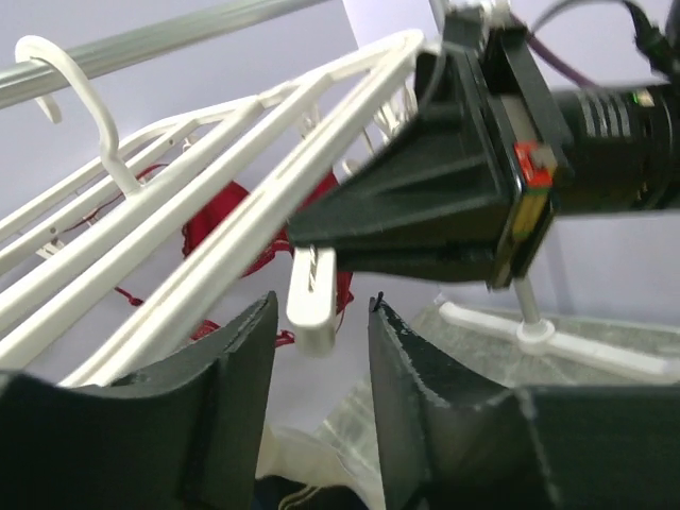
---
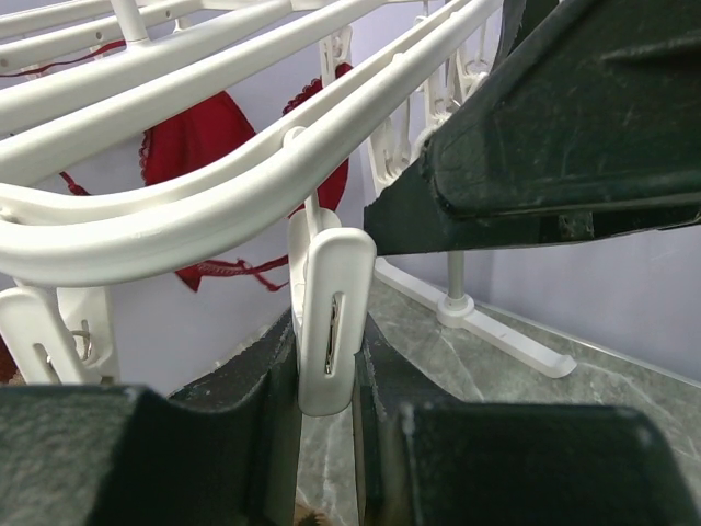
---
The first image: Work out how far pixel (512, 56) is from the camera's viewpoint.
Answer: Its depth is about 165mm.
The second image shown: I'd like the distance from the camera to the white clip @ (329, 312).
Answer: 99mm.
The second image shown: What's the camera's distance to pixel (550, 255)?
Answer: Close to 625mm.
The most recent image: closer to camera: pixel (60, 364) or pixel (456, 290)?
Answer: Pixel (60, 364), by the look of it.
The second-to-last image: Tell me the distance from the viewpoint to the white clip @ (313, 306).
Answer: About 138mm.
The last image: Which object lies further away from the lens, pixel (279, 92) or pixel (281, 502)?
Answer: That's pixel (279, 92).
